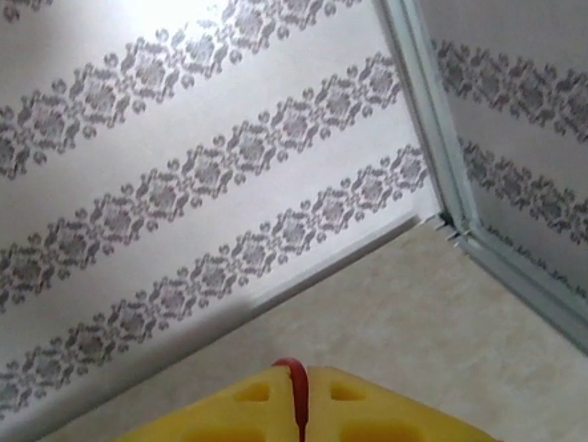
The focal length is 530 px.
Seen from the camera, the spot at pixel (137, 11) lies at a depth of 52.3 centimeters.
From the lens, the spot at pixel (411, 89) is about 63.5 centimeters away.
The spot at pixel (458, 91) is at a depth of 59.2 centimeters.
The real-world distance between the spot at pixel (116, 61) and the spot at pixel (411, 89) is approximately 34.4 centimeters.
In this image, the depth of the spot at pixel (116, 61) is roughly 53.8 centimeters.
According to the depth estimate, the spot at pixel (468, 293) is 59.1 centimeters from the camera.
